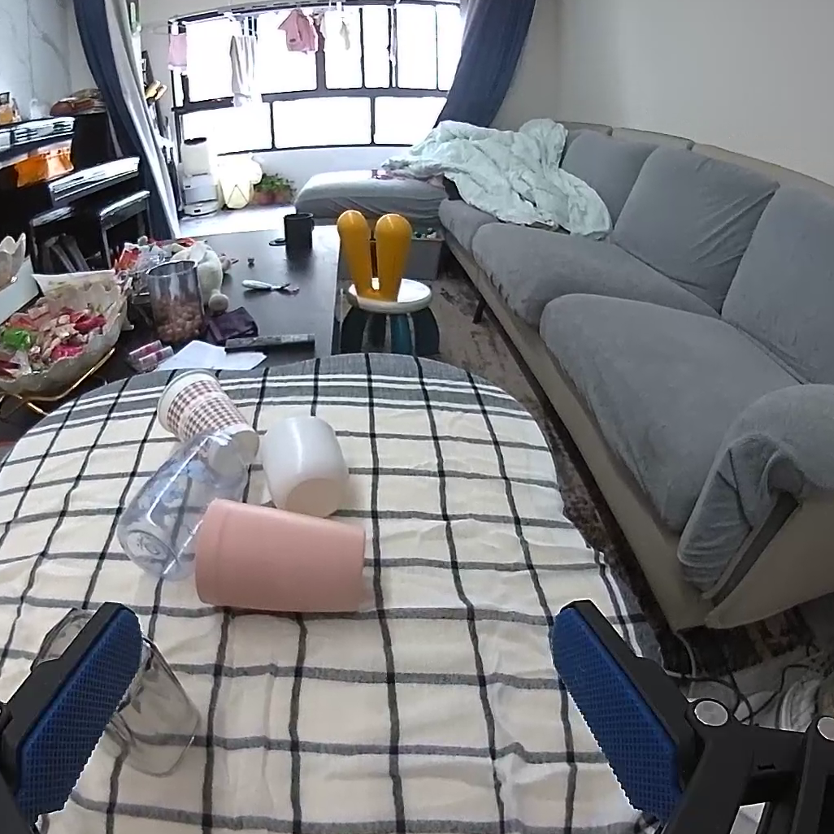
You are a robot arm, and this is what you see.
Prompt: If the gripper is at the image centre, which way, left or right, must it move in the image to get away from the pink cup at column 268, row 559?
Response: right

Prompt: Assuming grippers parked at each side edge of the image and the closer one picks things up, will the left gripper pick up the pink cup at column 268, row 559?
Response: yes

